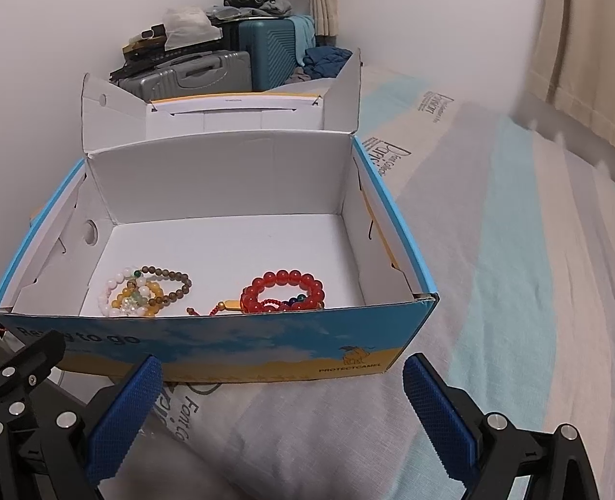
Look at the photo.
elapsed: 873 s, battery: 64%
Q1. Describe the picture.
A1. An open cardboard box holding beaded bracelets sits on a striped bed between two gripper fingers, with suitcases in the background.

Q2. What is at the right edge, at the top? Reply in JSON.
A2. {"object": "beige curtain"}

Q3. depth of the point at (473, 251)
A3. 38.5 centimeters

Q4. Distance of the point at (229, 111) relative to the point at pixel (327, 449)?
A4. 55.3 centimeters

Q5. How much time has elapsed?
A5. 873 s

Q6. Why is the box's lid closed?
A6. The lid isn't closed; the box is open.

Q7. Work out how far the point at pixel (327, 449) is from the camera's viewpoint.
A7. 20.6 centimeters

